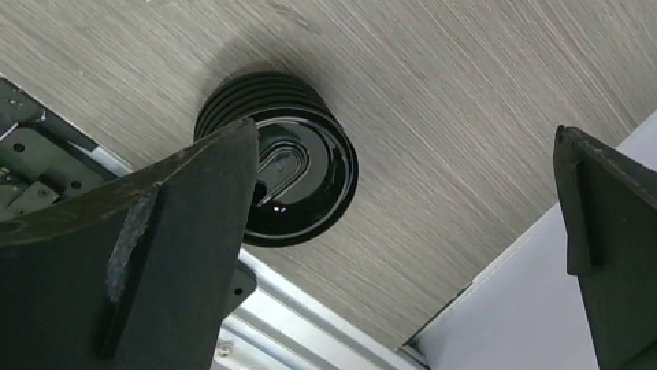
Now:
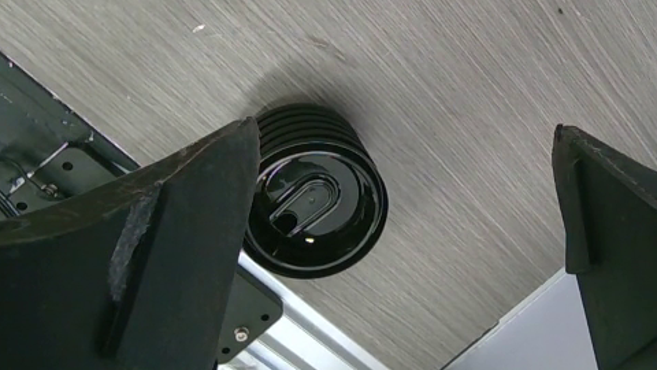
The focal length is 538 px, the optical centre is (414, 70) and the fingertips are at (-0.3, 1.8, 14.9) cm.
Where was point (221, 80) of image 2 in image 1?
[179, 51]
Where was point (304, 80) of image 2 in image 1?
[267, 48]
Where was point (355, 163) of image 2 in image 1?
[323, 128]
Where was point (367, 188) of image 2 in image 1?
[336, 154]
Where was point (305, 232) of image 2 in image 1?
[275, 201]
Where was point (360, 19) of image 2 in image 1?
out of view
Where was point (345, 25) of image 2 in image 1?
out of view
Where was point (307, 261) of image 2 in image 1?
[277, 229]
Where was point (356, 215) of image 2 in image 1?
[326, 181]
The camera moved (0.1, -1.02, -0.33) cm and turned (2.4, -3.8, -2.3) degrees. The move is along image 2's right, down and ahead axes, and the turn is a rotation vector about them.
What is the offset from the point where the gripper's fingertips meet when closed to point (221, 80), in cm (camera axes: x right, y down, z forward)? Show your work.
Same point in image 1: (179, 51)
Lens distortion: small
Without the rotation = (179, 51) rotated by (-2.4, 3.8, 2.3) degrees = (221, 65)
Parallax in y = 65 − 80 = -15 px
Pixels from centre = 65 − 70 = -5 px
Depth = (focal length × move down − pixels from centre × move ahead) ÷ parallax = (538 × (-1.02) − (-5) × (-0.33)) ÷ (-15) = (-548.76 − 1.65) ÷ (-15) = -550.41 ÷ (-15) = 36.7 cm
Right of the camera = (x − centre x) × depth ÷ focal length = (221 − 414) × 36.7 ÷ 538 = -13.2 cm
Down from the camera = (y − centre y) × depth ÷ focal length = (80 − 70) × 36.7 ÷ 538 = 0.7 cm
From the fingertips = (right, down, depth) − fingertips = (-13.2, 0.7, 36.7) − (-0.3, 1.8, 14.9) = (-12.9, -1.1, 21.8) cm
Between the fingers? no
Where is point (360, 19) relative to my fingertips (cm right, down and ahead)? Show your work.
Same point in image 1: out of view, so can't triangulate
Depth ≈ 37.0 cm
Right of the camera = (x − centre x) × depth ÷ focal length = (360 − 414) × 37.0 ÷ 538 = -3.7 cm
Down from the camera = (y − centre y) × depth ÷ focal length = (19 − 70) × 37.0 ÷ 538 = -3.5 cm
From the fingertips = (right, down, depth) − fingertips = (-3.7, -3.5, 37.0) − (-0.3, 1.8, 14.9) = (-3.4, -5.3, 22.1) cm
Between the fingers? no
